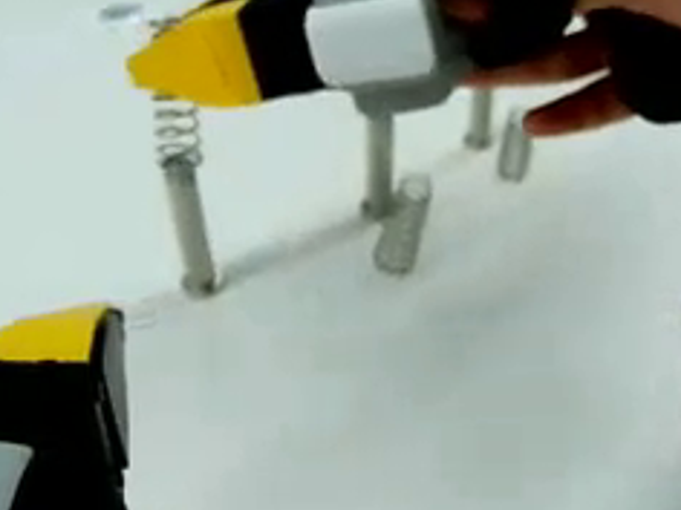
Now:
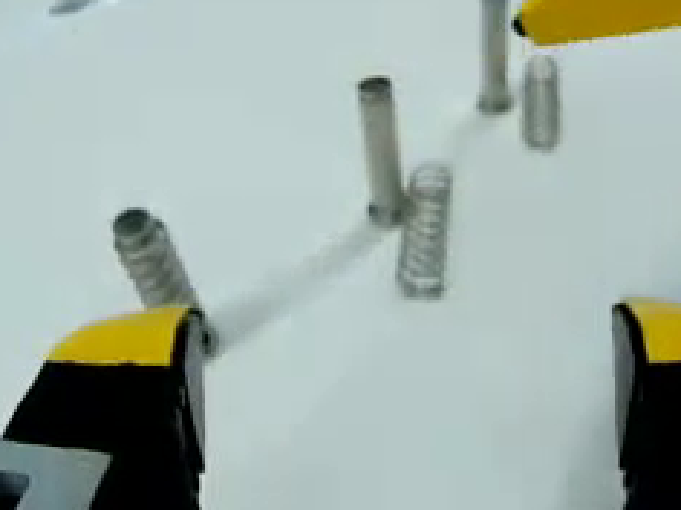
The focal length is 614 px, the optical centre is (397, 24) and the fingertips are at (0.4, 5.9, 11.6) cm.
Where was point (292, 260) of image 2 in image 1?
[293, 231]
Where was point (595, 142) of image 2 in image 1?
[560, 180]
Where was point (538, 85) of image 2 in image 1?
[515, 130]
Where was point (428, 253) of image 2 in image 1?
[403, 245]
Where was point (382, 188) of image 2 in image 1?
[374, 190]
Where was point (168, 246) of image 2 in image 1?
[198, 197]
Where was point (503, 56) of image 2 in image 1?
[489, 103]
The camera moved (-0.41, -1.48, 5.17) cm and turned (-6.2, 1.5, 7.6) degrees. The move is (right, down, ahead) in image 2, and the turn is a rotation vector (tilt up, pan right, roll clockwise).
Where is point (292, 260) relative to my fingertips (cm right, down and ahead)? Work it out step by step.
Match in image 1: (293, 231)
Lens distortion: significant, but it mostly cancels in the depth
Without the rotation = (293, 231) rotated by (6.2, -1.5, -7.6) degrees = (303, 173)
Disparity in y = 173 - 260 = -87 px
Pixels from centre = 173 - 24 = 149 px
Depth = (focal length * move down - pixels from centre * move ahead) / disparity = (614 * (-1.48) - 149 * 5.17) / (-87) = (-908.72 - 770.33) / (-87) = -1679.05 / (-87) = 19.3 cm
Right of the camera ≈ -3.5 cm
Down from the camera ≈ 8.0 cm
From the fingertips = (right, down, depth) - fingertips = (-3.5, 8.0, 19.3) - (0.4, 5.9, 11.6) = (-3.9, 2.1, 7.7) cm
Would closing now pinch that exact spot? no
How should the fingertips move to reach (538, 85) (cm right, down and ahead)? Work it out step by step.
Match in image 1: (515, 130)
Lens distortion: small
Without the rotation = (515, 130) rotated by (6.2, -1.5, -7.6) degrees = (506, 47)
Disparity in y = 47 - 85 = -38 px
Pixels from centre = 47 - 24 = 23 px
Depth = (focal length * move down - pixels from centre * move ahead) / disparity = (614 * (-1.48) - 23 * 5.17) / (-38) = (-908.72 - 118.91) / (-38) = -1027.63 / (-38) = 27.0 cm
Right of the camera ≈ 6.4 cm
Down from the camera ≈ 2.8 cm
From the fingertips = (right, down, depth) - fingertips = (6.4, 2.8, 27.0) - (0.4, 5.9, 11.6) = (6.0, -3.1, 15.4) cm
Would closing now pinch that exact spot? no
